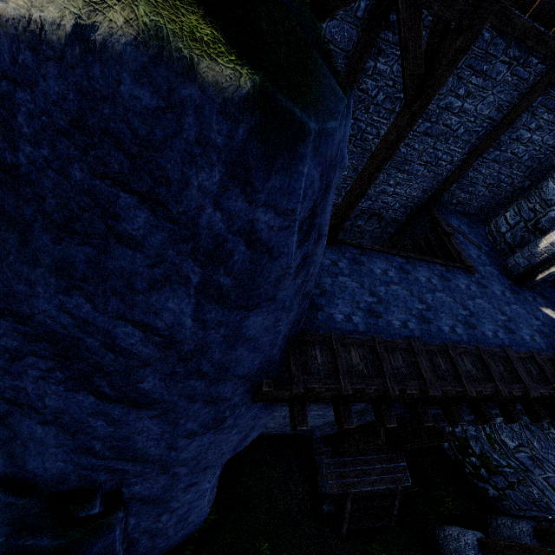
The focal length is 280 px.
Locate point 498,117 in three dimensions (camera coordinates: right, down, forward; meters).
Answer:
(6.60, -4.78, 8.30)

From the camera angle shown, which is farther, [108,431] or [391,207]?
[391,207]

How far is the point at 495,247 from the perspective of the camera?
1043 cm

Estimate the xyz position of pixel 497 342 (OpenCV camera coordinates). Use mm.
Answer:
(5651, 1683, 7133)

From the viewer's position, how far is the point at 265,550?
7.53 metres

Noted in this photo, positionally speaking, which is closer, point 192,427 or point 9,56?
point 9,56

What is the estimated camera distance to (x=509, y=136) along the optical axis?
8820 millimetres

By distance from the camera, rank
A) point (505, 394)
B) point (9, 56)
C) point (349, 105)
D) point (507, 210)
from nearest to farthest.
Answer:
point (9, 56), point (349, 105), point (505, 394), point (507, 210)

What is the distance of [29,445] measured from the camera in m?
3.51

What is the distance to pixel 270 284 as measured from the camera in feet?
11.4

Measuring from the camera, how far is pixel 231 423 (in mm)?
5008

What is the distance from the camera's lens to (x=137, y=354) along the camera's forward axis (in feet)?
10.3

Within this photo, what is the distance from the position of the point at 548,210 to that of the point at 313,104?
10.6 m

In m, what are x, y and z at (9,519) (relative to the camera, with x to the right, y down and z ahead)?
(-3.45, 3.12, 3.57)

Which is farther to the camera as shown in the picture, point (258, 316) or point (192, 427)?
point (192, 427)

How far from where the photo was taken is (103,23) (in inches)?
69.8

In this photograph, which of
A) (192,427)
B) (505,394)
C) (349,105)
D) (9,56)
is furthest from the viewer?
(505,394)

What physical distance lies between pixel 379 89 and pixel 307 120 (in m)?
6.63

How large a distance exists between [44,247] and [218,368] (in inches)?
95.7

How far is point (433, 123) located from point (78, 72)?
9379 mm

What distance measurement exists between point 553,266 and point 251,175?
10.8 metres

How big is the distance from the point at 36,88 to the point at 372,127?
8.41 metres

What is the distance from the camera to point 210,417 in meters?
4.48
